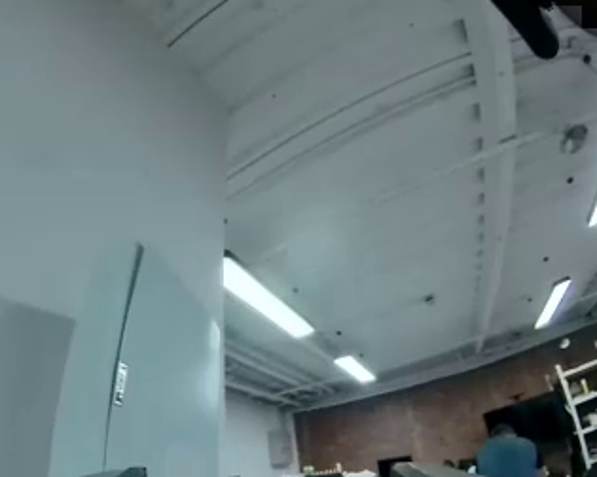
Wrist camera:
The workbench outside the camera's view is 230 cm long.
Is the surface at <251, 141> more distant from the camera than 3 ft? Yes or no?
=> Yes.
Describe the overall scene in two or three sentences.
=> The view is tilted up at a white ceiling with exposed beams, pipes and bright rectangular lights, with a large pale wall or panel filling the left side. Along the bottom right there is a brown brick-like wall, a dark screen, a white shelving unit and a person in a blue top seen from behind.
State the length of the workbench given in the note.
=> 230 cm
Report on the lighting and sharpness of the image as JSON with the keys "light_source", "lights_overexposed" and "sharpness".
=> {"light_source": "ceiling lights", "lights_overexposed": true, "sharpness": "soft"}
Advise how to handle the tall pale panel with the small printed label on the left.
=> Move it slowly, avoiding knocks.
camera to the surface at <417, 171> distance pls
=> 6.1 ft.
